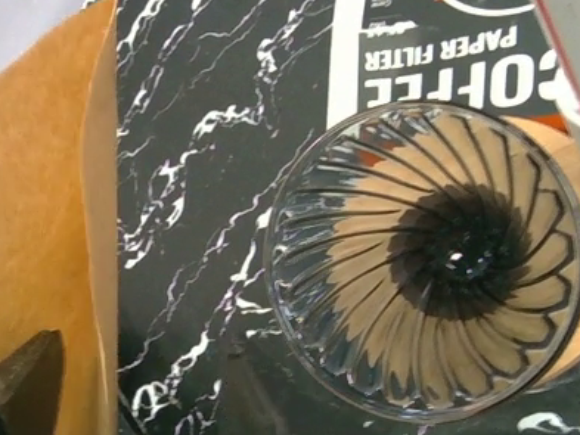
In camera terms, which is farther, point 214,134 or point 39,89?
point 214,134

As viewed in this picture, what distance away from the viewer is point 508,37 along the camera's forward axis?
1.188 feet

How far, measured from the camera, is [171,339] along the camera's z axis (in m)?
0.481

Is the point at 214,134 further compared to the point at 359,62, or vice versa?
the point at 214,134

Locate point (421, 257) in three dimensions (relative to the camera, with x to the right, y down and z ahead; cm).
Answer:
(5.5, 1.8, 29.3)

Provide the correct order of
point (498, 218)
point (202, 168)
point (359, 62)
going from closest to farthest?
1. point (498, 218)
2. point (359, 62)
3. point (202, 168)

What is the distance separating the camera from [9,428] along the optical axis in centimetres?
8.3

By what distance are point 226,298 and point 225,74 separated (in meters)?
0.186

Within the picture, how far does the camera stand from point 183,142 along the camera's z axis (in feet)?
1.745

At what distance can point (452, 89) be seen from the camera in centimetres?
37.1

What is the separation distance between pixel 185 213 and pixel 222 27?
0.161 m

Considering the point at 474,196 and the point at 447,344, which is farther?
the point at 474,196

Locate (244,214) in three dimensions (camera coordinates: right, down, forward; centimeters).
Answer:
(-3.6, -0.2, 48.0)

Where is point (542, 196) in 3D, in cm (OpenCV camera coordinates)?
(7.9, -0.6, 22.6)

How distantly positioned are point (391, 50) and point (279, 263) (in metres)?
0.178

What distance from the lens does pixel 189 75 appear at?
55.0 cm

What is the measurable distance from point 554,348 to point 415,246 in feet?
0.318

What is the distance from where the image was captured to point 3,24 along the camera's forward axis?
25.77 inches

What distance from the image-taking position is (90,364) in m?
0.127

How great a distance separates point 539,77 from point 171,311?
0.291 metres

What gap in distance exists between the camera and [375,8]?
0.404m

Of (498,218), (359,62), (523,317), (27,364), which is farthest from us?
(359,62)

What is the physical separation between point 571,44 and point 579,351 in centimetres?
12.7
